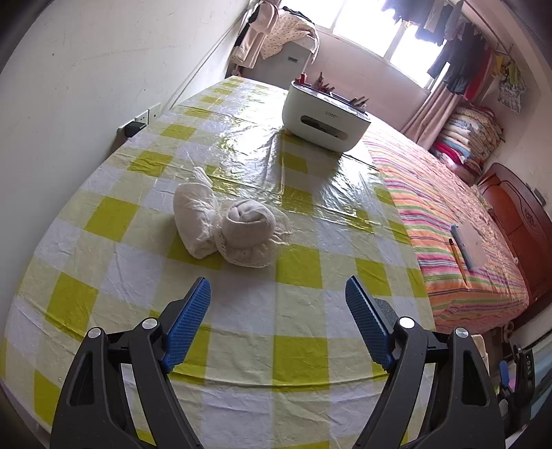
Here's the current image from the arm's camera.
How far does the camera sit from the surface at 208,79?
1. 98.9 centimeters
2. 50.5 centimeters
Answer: 1
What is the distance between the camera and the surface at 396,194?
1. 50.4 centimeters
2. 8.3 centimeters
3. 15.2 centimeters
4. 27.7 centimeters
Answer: 1
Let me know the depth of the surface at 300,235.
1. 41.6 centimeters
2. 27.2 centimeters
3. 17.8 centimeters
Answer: 2
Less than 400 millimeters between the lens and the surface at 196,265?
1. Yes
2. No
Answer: 1
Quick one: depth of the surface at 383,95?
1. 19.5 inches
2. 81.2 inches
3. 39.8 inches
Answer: 2
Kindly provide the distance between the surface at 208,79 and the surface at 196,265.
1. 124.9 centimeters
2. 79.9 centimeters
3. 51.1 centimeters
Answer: 1
